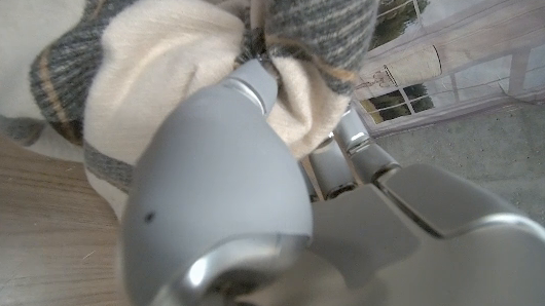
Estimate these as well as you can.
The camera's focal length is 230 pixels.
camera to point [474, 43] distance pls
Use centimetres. 49 cm
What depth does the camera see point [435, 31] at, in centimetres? 47 cm
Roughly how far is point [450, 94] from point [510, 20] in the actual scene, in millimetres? 252 mm
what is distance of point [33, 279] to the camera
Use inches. 8 in
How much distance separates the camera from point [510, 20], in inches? 17 in
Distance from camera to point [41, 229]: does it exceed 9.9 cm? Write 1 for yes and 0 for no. 1
